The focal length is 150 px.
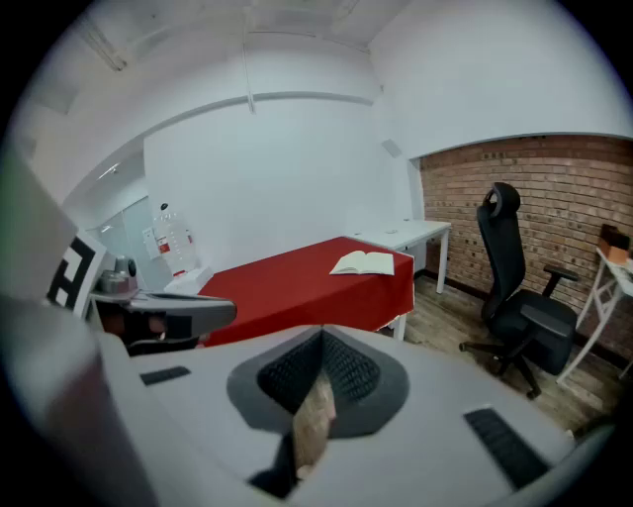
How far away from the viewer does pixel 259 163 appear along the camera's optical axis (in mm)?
1059

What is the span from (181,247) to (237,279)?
593 mm

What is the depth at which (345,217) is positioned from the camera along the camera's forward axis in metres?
1.390

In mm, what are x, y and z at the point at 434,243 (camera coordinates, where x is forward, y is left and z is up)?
(1525, -1370, 110)

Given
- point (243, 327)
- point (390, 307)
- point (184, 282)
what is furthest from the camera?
point (184, 282)

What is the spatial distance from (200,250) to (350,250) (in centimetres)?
120.0

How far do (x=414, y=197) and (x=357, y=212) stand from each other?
722 mm

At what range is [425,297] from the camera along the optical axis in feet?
4.546

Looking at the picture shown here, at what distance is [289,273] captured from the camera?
2.747 ft

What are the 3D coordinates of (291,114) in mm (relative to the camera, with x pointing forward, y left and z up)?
(1030, 252, 1219)

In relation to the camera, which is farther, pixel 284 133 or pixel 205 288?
pixel 284 133

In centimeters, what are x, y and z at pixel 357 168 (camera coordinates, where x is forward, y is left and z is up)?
(132.6, -36.8, 81.6)

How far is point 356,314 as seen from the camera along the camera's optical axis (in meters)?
0.635

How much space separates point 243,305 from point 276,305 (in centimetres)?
17.2

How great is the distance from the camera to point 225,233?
42.87 inches

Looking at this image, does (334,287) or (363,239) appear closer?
(334,287)

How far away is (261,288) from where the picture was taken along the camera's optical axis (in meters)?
0.728

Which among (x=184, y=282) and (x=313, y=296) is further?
(x=184, y=282)

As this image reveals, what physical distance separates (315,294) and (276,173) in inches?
40.58

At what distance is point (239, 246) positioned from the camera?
114.7cm

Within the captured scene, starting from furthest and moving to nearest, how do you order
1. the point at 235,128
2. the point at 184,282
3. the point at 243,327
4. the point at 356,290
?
the point at 235,128 > the point at 184,282 > the point at 356,290 > the point at 243,327

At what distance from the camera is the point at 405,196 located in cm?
148.4

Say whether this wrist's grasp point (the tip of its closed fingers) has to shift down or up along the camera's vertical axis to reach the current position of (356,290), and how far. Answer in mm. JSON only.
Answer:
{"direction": "down", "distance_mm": 108}

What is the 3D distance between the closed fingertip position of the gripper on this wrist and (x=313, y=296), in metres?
0.488

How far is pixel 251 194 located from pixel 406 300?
1.305 metres

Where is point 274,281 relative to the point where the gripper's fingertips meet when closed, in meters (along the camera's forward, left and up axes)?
(0.674, 0.238, -0.106)

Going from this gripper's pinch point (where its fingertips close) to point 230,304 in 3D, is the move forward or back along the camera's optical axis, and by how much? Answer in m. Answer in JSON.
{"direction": "forward", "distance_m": 0.032}
